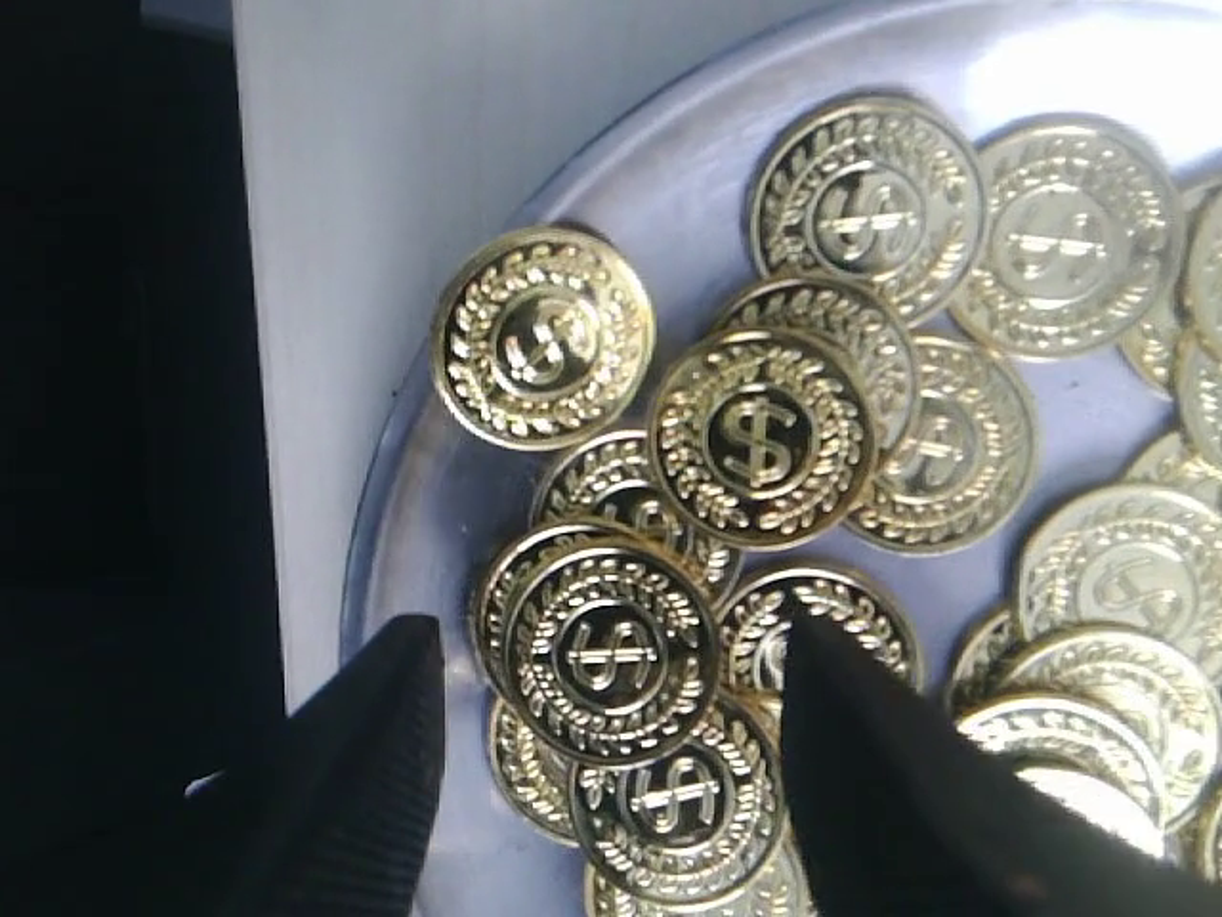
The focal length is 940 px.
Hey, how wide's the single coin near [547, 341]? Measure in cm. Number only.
3.4
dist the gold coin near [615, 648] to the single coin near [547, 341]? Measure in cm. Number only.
4.9
